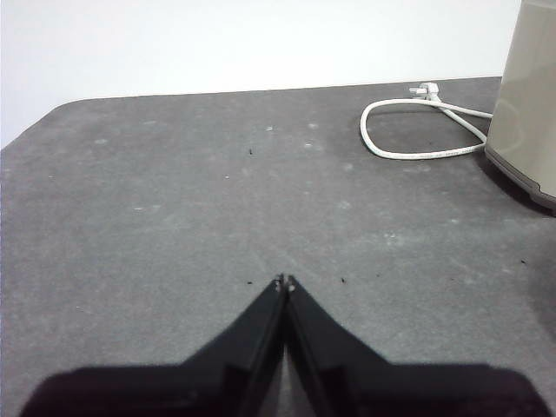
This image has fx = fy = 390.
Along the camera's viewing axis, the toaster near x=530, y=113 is 36cm out.
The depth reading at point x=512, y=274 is 31cm.
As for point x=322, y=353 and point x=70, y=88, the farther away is point x=70, y=88.
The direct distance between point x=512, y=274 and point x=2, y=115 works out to 86cm.
